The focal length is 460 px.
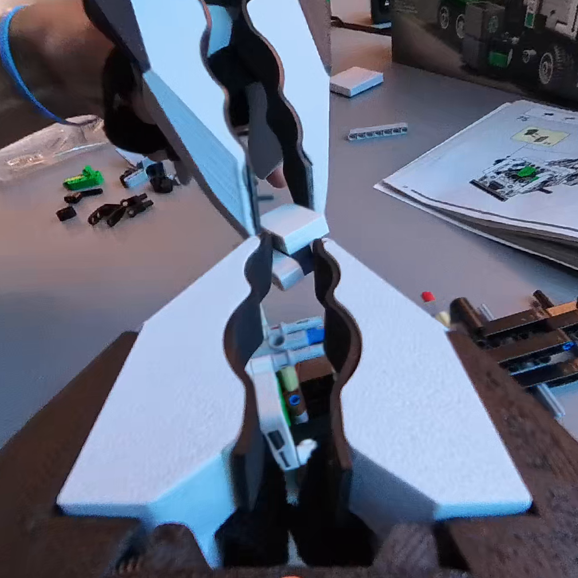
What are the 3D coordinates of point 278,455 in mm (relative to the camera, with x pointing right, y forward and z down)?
(-4, 174, 63)

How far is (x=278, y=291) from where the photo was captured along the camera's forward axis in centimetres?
30.0

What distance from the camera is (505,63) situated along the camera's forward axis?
0.430 metres

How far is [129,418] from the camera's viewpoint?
0.251ft

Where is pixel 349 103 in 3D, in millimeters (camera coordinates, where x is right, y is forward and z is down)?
(64, 489, -196)

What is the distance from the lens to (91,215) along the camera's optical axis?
421 mm

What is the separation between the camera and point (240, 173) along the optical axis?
0.494 feet

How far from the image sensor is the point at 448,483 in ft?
0.215

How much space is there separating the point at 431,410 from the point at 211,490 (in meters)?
0.038

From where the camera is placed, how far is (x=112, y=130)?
0.206 m

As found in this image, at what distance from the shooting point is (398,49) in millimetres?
536

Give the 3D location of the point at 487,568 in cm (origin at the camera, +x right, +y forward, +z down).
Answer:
(2.4, 5.6, 3.4)

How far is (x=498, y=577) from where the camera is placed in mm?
55
